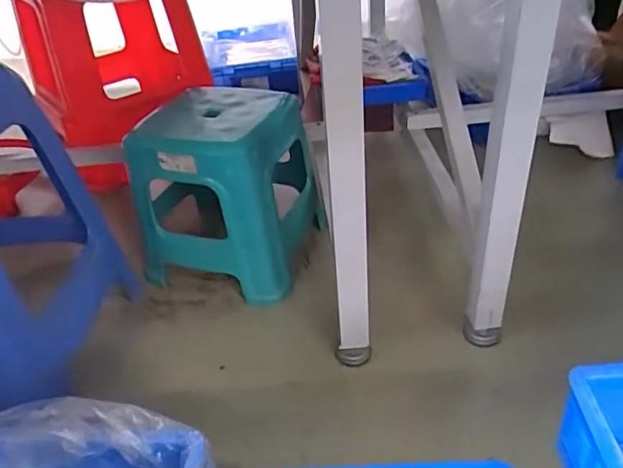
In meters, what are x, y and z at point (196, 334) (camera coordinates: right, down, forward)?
(-0.191, 0.167, 0.896)

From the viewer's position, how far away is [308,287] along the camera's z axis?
911mm

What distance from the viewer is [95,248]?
35.58 inches

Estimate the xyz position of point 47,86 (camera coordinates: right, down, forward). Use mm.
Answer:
(-661, -369, 1349)

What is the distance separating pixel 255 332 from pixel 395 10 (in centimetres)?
91.0

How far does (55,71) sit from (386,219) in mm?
861

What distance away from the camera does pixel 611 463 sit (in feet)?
1.38

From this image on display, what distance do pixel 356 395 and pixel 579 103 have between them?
78.4cm

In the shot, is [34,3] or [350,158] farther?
[34,3]

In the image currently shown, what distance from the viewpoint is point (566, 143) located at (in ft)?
3.83

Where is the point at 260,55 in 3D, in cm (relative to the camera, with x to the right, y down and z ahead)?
(-15.0, -52.1, 157.6)

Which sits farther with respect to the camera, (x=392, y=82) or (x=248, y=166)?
(x=392, y=82)

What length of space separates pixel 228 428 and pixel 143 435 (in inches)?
6.91

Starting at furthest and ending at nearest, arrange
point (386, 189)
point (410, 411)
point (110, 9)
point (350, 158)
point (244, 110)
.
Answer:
1. point (110, 9)
2. point (386, 189)
3. point (244, 110)
4. point (410, 411)
5. point (350, 158)

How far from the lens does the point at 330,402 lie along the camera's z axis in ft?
2.48

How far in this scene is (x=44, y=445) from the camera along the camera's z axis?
1.973 feet

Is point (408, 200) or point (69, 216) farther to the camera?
point (408, 200)

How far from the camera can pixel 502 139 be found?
61.9cm

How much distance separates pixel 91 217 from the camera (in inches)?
34.63

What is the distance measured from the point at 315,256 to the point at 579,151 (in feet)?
2.03

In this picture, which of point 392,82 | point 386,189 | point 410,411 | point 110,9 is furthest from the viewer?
point 110,9

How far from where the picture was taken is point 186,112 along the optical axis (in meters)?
0.90

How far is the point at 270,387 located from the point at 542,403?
37.3 centimetres
